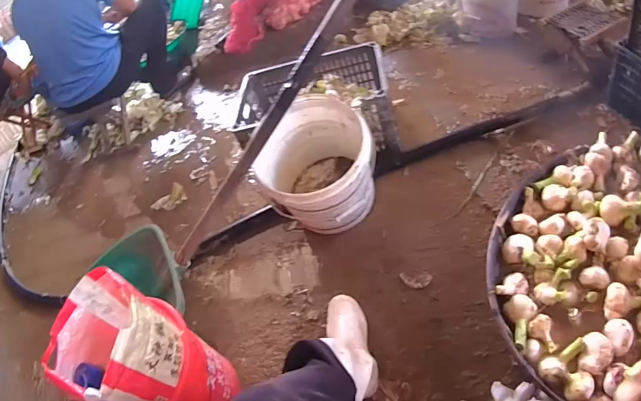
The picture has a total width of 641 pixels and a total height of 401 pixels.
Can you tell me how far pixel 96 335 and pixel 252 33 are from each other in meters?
1.46

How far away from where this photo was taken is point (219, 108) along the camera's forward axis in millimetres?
1706

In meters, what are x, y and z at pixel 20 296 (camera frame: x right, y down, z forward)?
(-1.305, 0.463, 1.393)

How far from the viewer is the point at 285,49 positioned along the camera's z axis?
175.5 cm

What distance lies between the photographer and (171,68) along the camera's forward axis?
1932 mm

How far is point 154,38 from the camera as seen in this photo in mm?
1765

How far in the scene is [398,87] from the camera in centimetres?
141.1

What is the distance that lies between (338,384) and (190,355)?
27.8 centimetres

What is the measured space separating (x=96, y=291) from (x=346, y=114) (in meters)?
0.69

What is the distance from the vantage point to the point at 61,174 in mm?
1918

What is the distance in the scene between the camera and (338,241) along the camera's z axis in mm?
1069

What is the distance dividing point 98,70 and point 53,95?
27.1 centimetres

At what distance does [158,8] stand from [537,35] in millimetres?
1742

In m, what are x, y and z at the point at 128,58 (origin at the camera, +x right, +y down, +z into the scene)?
(-0.844, -0.585, 1.544)

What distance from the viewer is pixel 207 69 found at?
73.33 inches

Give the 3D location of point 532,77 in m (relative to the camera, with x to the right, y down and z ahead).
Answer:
(0.763, -0.427, 1.278)

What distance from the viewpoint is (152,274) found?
3.719 feet
